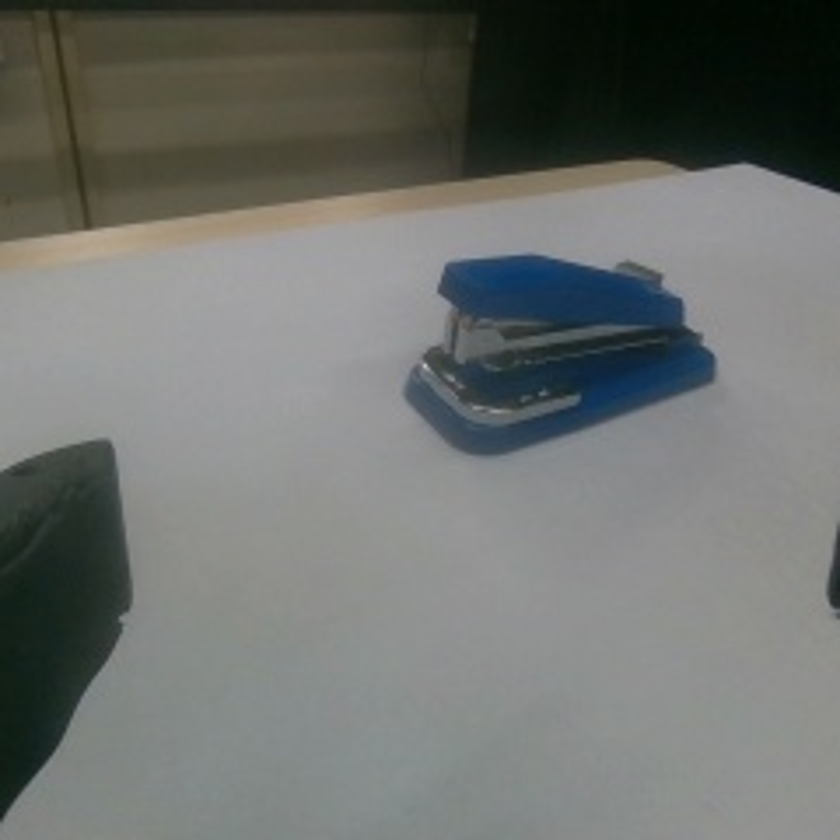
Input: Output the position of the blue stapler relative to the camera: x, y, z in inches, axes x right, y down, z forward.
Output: (2.5, -1.2, 11.7)
